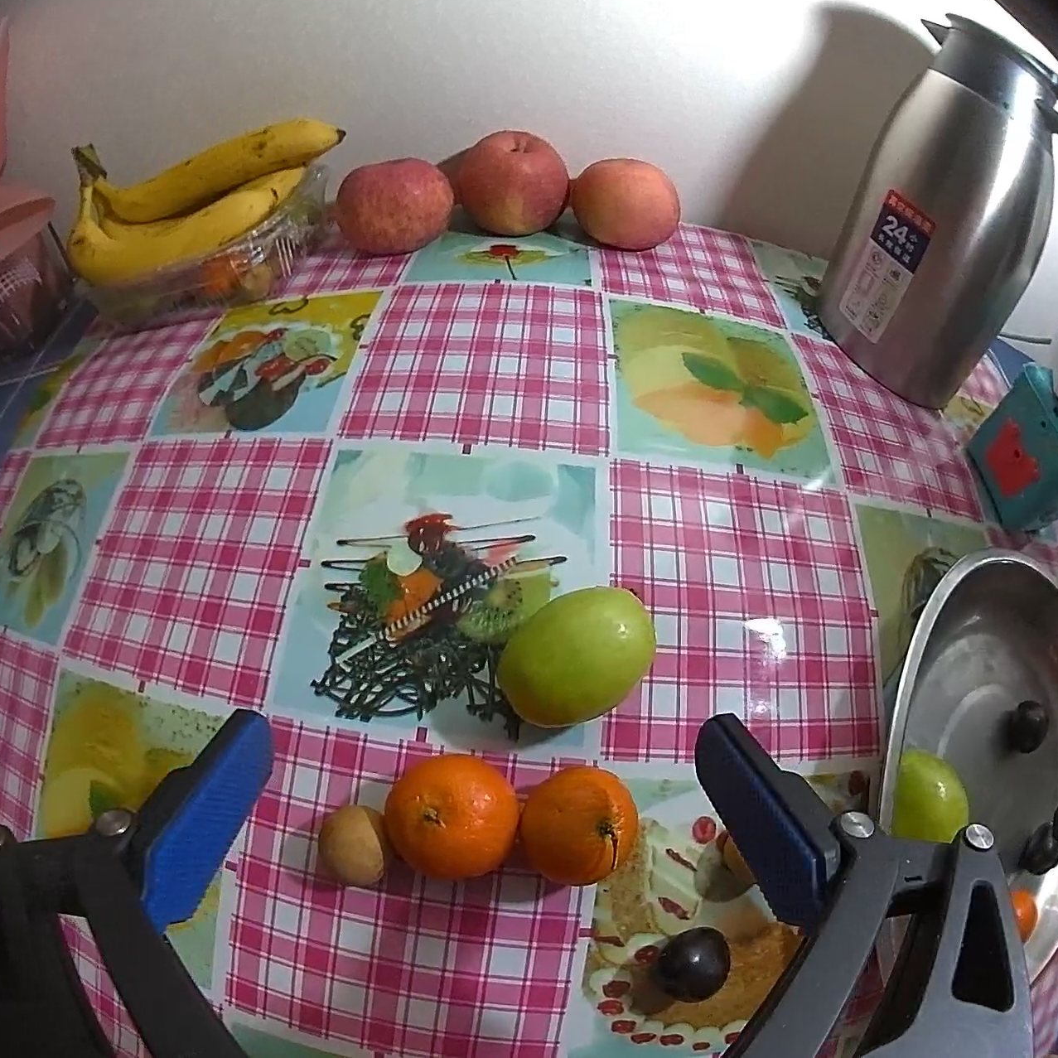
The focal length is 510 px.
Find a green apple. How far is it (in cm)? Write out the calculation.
Pixel: (574, 657)
Endpoints: (508, 701), (648, 611)
Size in pixels = sqrt((648 - 508)^2 + (701 - 611)^2) = 166 px
True size ≈ 5.1 cm
Distance from the camera = focal length * true size / size in pixels = 510 * 5.1 / 166 = 15.7 cm
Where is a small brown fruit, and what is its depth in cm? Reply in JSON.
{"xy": [352, 847], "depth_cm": 13.4}
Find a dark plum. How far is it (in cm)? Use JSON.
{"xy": [693, 960], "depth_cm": 11.2}
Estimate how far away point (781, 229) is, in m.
0.294
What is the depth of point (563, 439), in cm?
21.8
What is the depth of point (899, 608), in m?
0.175
